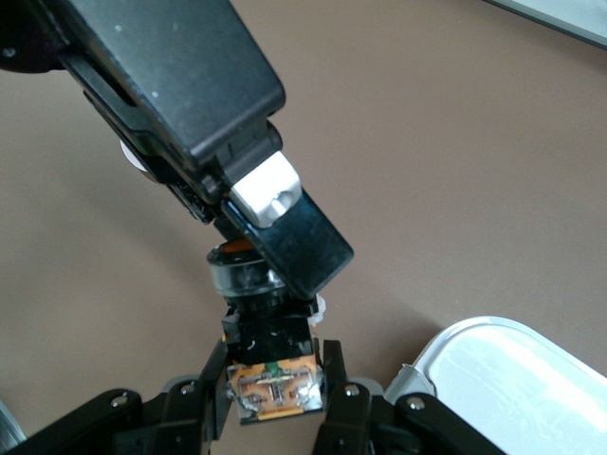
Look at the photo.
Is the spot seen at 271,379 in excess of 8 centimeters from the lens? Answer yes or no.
yes
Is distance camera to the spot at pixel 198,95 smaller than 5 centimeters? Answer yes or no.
no
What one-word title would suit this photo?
Robotics
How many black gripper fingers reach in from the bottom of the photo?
There are two black gripper fingers.
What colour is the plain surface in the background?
Brownish tan
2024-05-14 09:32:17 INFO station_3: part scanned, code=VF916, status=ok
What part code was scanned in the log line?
VF916
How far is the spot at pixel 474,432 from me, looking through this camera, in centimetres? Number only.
9.6
